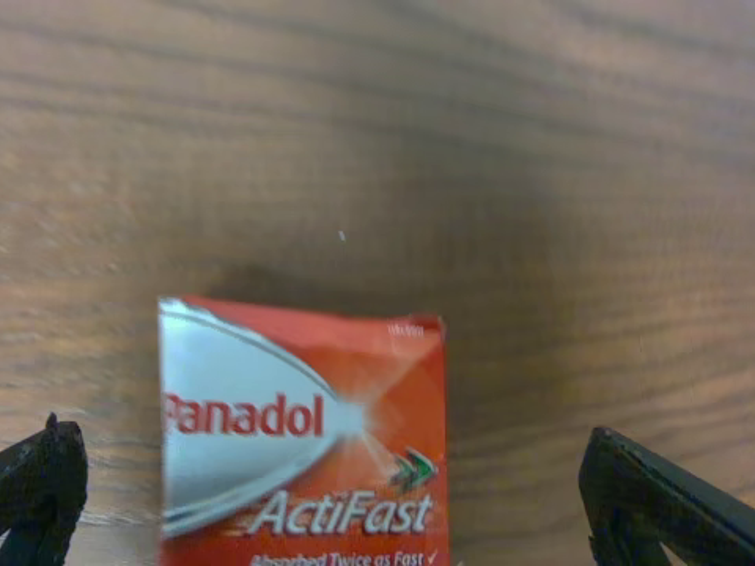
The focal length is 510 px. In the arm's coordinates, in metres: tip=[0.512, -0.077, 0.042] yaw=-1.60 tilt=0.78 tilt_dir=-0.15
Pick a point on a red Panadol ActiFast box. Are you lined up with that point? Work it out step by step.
Red Panadol ActiFast box: pixel (302, 433)
Where the gripper would land if lowered straight down: (322, 467)
Gap right in the picture ≈ -0.004 m
Gap up in the picture ≈ 0.007 m
Picture right, in the arm's axes = (cos(yaw), sin(yaw)) = (cos(-1.60), sin(-1.60)) = (-0.029, -1.000)
Picture up, in the arm's axes = (-sin(yaw), cos(yaw)) = (1.000, -0.029)
Move = gap right · picture right + gap up · picture up = -0.004 · (-0.029, -1.000) + 0.007 · (1.000, -0.029) = (0.007, 0.004) m
Goal = tip + move = (0.512, -0.077) + (0.007, 0.004) = (0.519, -0.073) m
Distance to move = √(0.007² + 0.004²) = 0.008 m
Lined up (within 0.02 m)? 0.008 < 0.02, so yes
